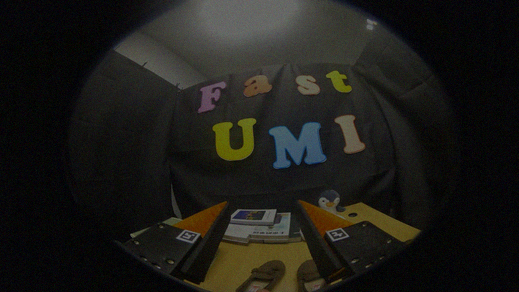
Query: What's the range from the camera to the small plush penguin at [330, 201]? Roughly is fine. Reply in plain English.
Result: Looks like 19 inches.
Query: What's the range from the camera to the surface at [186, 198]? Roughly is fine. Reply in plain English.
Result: Approximately 35 inches.
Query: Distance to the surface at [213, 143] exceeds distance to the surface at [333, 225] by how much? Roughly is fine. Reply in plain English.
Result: Roughly 34 inches.
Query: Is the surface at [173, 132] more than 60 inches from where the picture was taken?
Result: No
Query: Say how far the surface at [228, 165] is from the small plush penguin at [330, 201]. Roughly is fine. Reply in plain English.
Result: Straight line: 27 inches.
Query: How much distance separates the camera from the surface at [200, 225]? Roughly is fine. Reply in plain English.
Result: I'd estimate 3 inches.
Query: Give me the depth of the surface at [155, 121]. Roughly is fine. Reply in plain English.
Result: Roughly 32 inches.
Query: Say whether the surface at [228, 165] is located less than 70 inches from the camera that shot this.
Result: Yes
